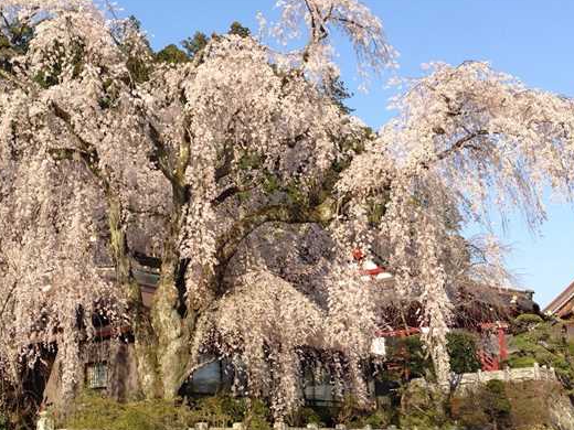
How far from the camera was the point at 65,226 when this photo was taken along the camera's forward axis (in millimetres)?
12801

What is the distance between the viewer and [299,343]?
43.1 feet

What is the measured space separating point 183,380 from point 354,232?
3.98 metres

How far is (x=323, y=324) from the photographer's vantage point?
12666 mm

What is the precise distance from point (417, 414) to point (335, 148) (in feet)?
20.8

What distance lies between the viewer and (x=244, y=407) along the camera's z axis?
1485 centimetres

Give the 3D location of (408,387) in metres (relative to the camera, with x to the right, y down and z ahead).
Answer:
(2.97, 4.22, 18.24)

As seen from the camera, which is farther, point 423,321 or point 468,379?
point 468,379

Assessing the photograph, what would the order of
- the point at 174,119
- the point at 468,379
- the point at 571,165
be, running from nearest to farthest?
the point at 571,165
the point at 174,119
the point at 468,379

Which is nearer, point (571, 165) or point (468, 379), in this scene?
point (571, 165)

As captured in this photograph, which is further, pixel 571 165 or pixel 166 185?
pixel 166 185

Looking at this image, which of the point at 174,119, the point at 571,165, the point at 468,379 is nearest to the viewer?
the point at 571,165

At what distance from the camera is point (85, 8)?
46.0ft

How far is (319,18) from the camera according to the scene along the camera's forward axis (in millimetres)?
14280

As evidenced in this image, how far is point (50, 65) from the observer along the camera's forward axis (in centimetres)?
1393

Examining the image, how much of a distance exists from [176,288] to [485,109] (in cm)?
622

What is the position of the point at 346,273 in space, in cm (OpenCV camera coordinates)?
(99, 99, 1250)

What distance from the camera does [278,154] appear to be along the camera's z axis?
14.4 metres

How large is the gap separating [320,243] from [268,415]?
13.4 feet

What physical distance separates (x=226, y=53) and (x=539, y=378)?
43.9 ft

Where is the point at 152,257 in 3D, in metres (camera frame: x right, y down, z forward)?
(-2.74, 0.87, 15.03)

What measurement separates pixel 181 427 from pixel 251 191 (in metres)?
6.18

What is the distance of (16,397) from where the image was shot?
1552 cm
